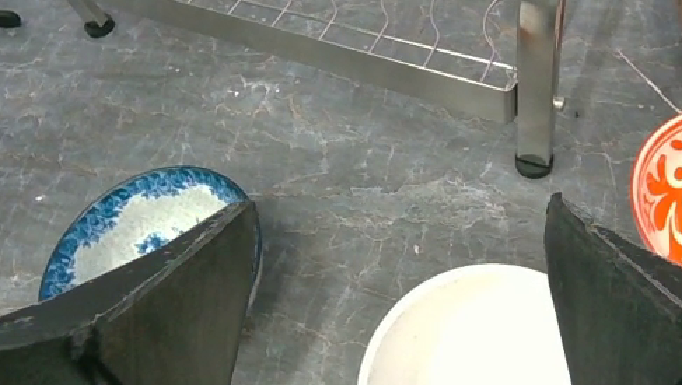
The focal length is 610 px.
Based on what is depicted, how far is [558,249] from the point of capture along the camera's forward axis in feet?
0.434

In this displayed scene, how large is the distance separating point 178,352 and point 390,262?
0.848 ft

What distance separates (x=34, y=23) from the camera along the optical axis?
550 millimetres

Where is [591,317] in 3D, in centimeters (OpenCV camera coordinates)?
(4.6, 2.3, 10.9)

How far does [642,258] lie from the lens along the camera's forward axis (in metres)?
0.099

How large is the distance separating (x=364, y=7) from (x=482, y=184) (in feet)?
0.606

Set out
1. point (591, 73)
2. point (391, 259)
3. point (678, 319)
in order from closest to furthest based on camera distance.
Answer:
1. point (678, 319)
2. point (391, 259)
3. point (591, 73)

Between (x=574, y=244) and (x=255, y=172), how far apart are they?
30.9cm

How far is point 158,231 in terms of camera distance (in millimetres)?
376

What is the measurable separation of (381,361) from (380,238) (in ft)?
0.336

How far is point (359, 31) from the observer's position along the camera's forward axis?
452 mm

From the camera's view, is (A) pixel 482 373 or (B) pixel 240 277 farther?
(A) pixel 482 373

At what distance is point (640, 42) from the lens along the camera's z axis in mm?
387

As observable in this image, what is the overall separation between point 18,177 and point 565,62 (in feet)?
1.293

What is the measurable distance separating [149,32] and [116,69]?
0.041 metres

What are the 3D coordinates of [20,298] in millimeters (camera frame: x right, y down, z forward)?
(-197, 65, 405)

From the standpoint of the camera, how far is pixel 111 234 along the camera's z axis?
1.192ft

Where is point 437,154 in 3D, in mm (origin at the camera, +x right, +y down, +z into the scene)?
(63, -24, 383)

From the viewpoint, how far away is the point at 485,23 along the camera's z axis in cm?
42.8

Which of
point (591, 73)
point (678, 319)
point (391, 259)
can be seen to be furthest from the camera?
point (591, 73)

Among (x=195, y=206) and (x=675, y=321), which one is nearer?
(x=675, y=321)

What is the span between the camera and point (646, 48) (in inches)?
15.13
